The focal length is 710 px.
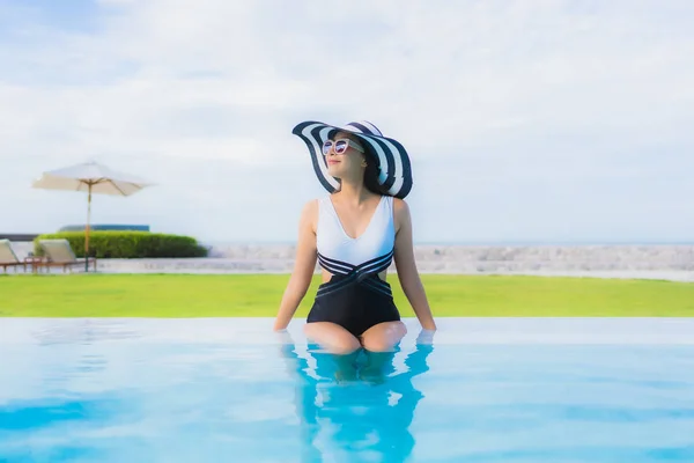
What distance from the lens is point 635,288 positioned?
13641 millimetres

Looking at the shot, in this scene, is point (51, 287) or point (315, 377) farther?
point (51, 287)

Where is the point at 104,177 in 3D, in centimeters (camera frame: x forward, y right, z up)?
(1984, -677, 150)

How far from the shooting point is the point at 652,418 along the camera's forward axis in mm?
3629

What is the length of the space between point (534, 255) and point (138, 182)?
13.0 metres

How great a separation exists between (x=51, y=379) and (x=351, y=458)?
2425 millimetres

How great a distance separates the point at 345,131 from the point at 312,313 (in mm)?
1149

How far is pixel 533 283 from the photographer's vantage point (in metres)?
15.2

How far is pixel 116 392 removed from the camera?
406 cm

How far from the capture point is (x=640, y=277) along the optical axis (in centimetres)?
1627

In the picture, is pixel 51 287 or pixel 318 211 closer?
pixel 318 211

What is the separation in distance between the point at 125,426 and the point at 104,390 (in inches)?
31.5

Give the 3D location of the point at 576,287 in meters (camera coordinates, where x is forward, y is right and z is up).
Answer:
(14.09, 4.56, -1.11)

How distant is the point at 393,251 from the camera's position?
453 centimetres

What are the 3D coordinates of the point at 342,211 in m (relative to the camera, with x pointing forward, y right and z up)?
(4.48, -0.03, 0.13)

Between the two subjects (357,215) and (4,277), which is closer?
(357,215)

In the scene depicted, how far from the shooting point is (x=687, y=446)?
313cm

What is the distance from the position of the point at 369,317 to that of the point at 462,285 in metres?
10.6

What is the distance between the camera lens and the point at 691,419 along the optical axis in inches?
142

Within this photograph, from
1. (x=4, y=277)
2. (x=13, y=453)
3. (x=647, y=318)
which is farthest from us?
(x=4, y=277)

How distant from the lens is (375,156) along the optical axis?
4535 mm

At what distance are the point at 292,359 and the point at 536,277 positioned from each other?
1298 centimetres

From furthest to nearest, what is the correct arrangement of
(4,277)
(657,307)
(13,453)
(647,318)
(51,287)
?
(4,277) > (51,287) > (657,307) > (647,318) > (13,453)
